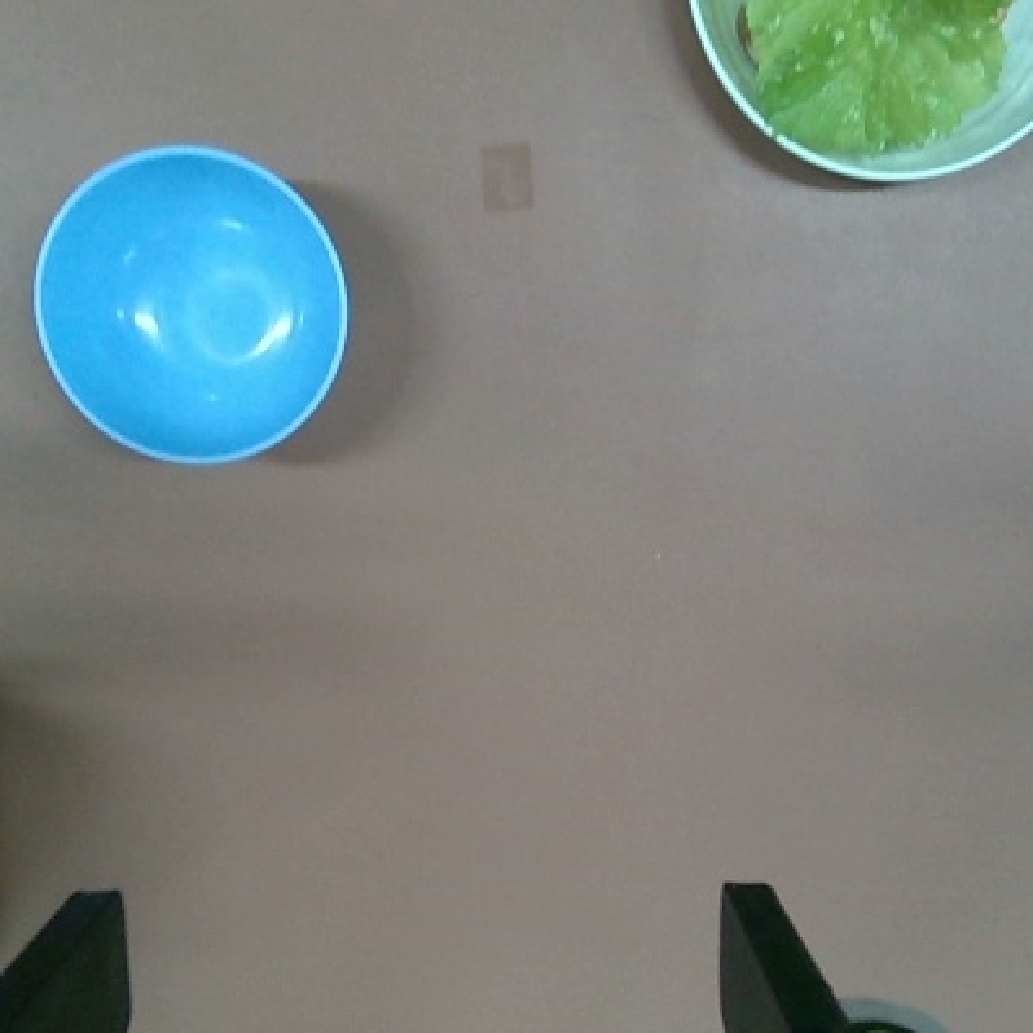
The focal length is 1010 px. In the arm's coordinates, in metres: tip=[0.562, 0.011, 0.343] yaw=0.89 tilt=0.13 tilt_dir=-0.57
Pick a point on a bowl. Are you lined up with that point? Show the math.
Bowl: at (187, 270)
Where the gripper would land: (461, 499)
Offset right in the picture: about -0.124 m
Offset up in the picture: about 0.115 m
Picture right, in the arm's axes = (cos(yaw), sin(yaw)) = (cos(0.89), sin(0.89)) = (0.629, 0.777)
Picture up, in the arm's axes = (-sin(yaw), cos(yaw)) = (-0.777, 0.629)
Move = offset right * picture right + offset up * picture up = -0.124 * (0.629, 0.777) + 0.115 * (-0.777, 0.629) = (-0.167, -0.024) m
Goal = tip + move = (0.562, 0.011) + (-0.167, -0.024) = (0.395, -0.013) m
Length of the move = sqrt((-0.167)^2 + (-0.024)^2) = 0.169 m
Lined up (within 0.02 m)? 0.169 >= 0.02, so no
